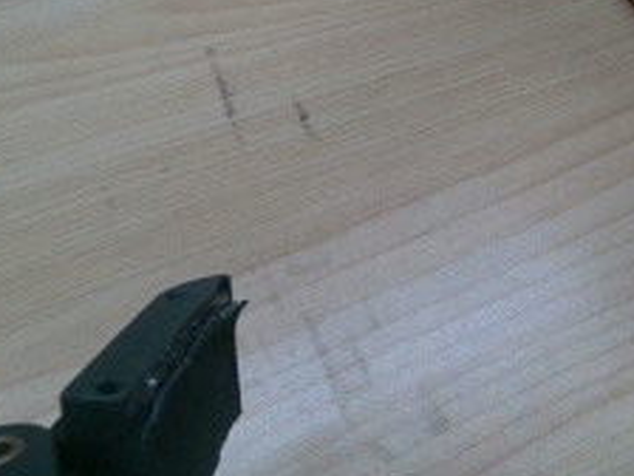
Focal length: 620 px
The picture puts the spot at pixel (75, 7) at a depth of 22 centimeters.
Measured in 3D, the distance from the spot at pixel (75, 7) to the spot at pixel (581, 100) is 17 centimeters.
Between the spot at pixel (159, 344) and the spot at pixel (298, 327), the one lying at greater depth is the spot at pixel (298, 327).
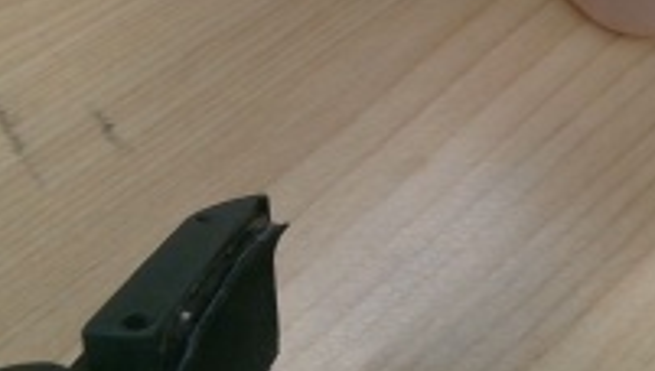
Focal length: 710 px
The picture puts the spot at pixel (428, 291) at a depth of 16 centimeters.
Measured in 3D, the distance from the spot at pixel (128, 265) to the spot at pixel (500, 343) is 9 centimeters.
